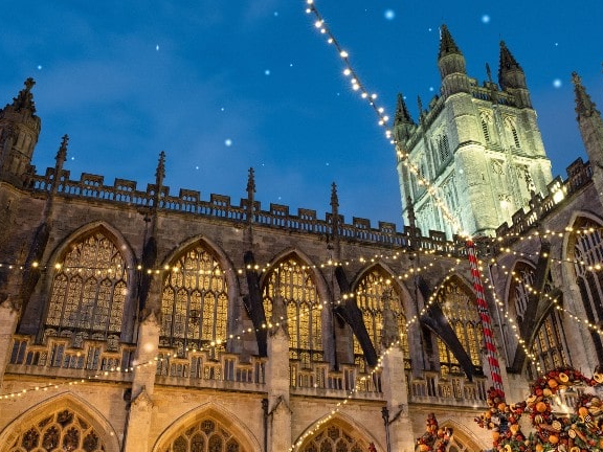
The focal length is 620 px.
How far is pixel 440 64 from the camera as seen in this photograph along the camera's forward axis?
3676cm

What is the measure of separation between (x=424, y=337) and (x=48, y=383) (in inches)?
475

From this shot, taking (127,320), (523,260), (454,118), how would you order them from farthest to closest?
1. (454,118)
2. (523,260)
3. (127,320)

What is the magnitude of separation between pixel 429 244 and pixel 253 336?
8593mm

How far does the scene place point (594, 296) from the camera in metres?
19.0

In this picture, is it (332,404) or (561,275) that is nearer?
(332,404)

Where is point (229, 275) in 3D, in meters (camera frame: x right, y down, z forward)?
(-2.30, 1.60, 20.04)

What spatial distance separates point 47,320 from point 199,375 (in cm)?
541

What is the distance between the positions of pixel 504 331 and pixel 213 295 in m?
10.4

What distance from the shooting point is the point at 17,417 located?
542 inches

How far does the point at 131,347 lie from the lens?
14975mm

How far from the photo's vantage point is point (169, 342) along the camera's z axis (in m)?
18.3

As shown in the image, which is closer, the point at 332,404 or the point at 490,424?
the point at 490,424

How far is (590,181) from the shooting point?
19.4 m

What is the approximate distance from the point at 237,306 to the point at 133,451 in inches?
261

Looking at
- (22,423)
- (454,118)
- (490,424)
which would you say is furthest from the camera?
(454,118)

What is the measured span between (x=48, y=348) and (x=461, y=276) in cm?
1445

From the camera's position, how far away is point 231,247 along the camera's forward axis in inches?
810

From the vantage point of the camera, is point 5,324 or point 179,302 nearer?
point 5,324

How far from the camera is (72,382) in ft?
46.7

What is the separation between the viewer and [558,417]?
27.2ft

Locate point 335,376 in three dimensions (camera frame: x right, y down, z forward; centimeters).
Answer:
(90, 395, 1635)

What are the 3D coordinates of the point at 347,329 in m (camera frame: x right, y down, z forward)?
(1.49, 3.34, 20.13)
